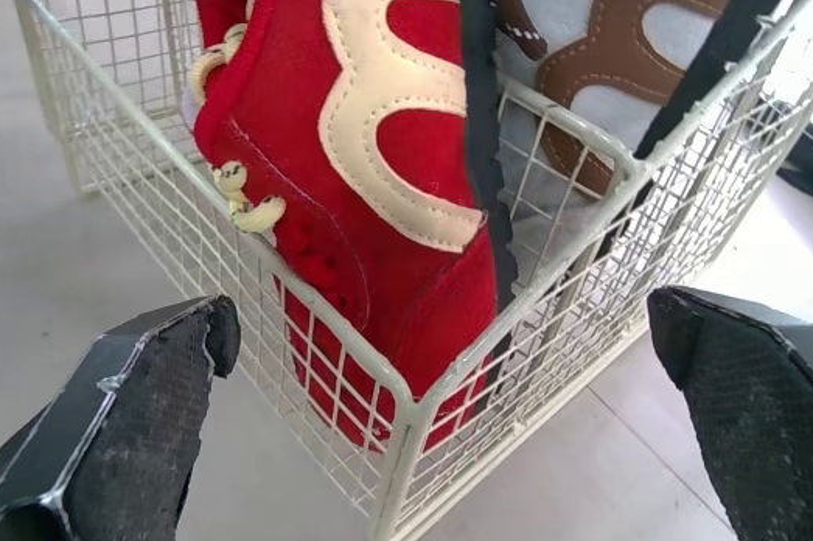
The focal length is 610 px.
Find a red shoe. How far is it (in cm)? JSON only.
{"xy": [331, 120], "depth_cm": 12.7}
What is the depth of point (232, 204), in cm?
13.9
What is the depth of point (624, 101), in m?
0.148
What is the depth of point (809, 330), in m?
0.074
